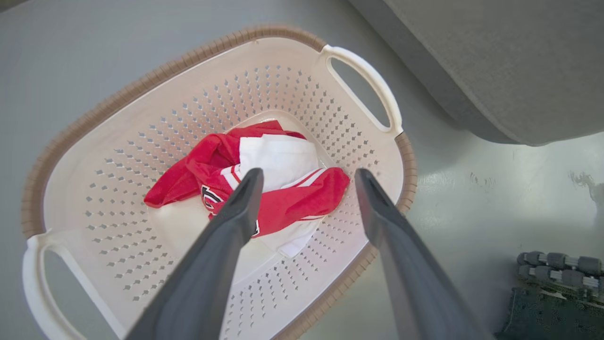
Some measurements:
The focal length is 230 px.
Quick one: depth of the cream basket at (118, 189)?
a) 219 mm
b) 119 mm
Answer: a) 219 mm
What's the z-distance of the spot at pixel (104, 250) from the camera?
a) 188 mm
b) 360 mm
Answer: a) 188 mm
In terms of distance to the camera, which is greater: the spot at pixel (97, 157) or the spot at pixel (498, 86)?
a) the spot at pixel (498, 86)
b) the spot at pixel (97, 157)
Answer: a) the spot at pixel (498, 86)
Can you measure the spot at pixel (160, 166) to the cream basket at (118, 189)?
a) 146 mm
b) 70 mm
c) 101 mm
d) 48 mm
Answer: d) 48 mm
